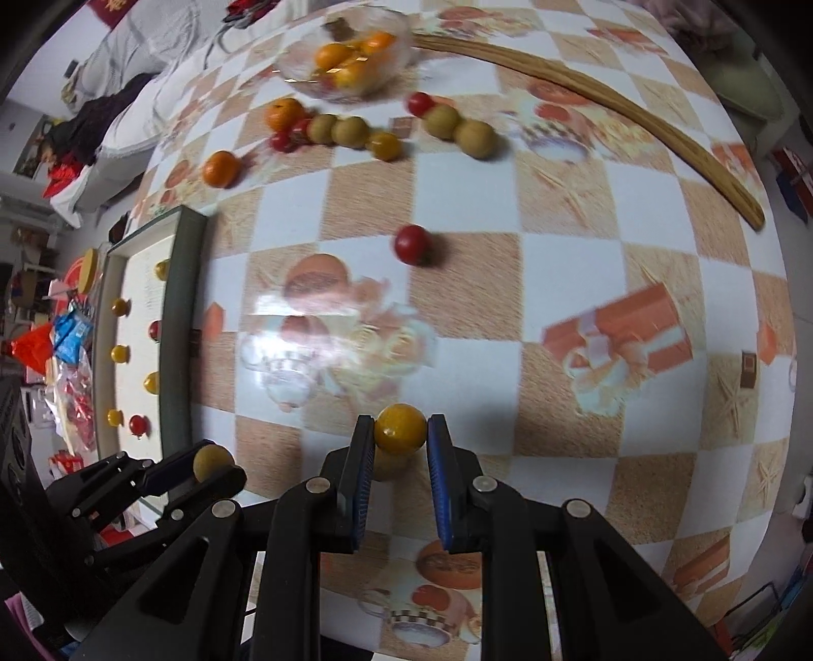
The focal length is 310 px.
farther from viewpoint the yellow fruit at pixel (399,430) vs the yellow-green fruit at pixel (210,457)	yellow-green fruit
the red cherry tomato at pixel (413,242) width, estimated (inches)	0.8
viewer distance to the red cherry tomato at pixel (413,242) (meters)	0.165
